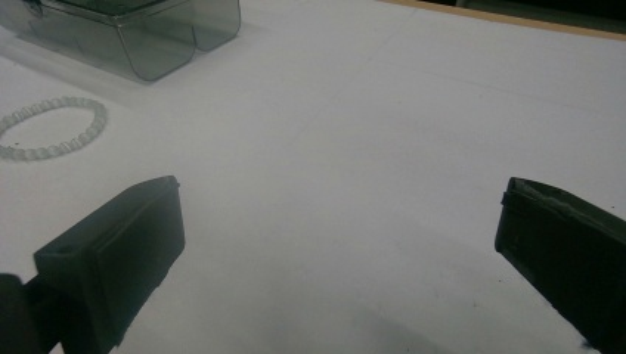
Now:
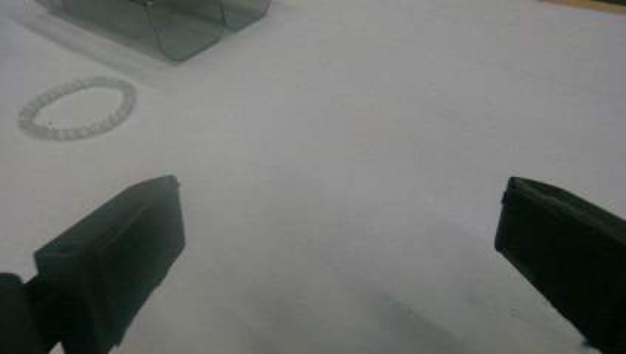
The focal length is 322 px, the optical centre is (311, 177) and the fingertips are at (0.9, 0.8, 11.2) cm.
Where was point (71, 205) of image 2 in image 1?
[39, 224]
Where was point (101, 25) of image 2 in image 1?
[71, 48]
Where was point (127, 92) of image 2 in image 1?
[98, 111]
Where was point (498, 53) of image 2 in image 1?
[456, 68]
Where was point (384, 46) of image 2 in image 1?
[349, 63]
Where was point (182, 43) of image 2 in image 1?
[154, 64]
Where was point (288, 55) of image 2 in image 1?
[258, 73]
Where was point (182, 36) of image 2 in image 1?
[154, 57]
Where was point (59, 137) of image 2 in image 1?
[26, 157]
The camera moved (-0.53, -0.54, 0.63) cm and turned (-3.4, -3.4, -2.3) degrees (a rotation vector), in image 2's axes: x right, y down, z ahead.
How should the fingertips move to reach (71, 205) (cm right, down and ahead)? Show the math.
In image 1: (39, 224)
Lens distortion: small
With the camera's turn undone = (39, 224) rotated by (3.4, 3.4, 2.3) degrees = (70, 193)
Disparity in y = 193 - 205 = -12 px
Pixels from centre = 193 - 177 = 16 px
Depth = (focal length * move down - pixels from centre * move ahead) / disparity = (322 * (-0.54) - 16 * 0.63) / (-12) = (-173.88 - 10.08) / (-12) = -183.96 / (-12) = 15.3 cm
Right of the camera ≈ -11.6 cm
Down from the camera ≈ 1.3 cm
From the fingertips = (right, down, depth) - fingertips = (-11.6, 1.3, 15.3) - (0.9, 0.8, 11.2) = (-12.5, 0.5, 4.1) cm
Between the fingers? no
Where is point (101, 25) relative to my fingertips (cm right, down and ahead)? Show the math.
In image 1: (71, 48)
Lens distortion: small
With the camera's turn undone = (71, 48) rotated by (3.4, 3.4, 2.3) degrees = (99, 22)
Disparity in y = 22 - 25 = -3 px, too small to triangulate
Depth ≈ 25.1 cm
Right of the camera ≈ -16.6 cm
Down from the camera ≈ -12.0 cm
From the fingertips = (right, down, depth) - fingertips = (-16.6, -12.0, 25.1) - (0.9, 0.8, 11.2) = (-17.5, -12.8, 13.9) cm
Between the fingers? no
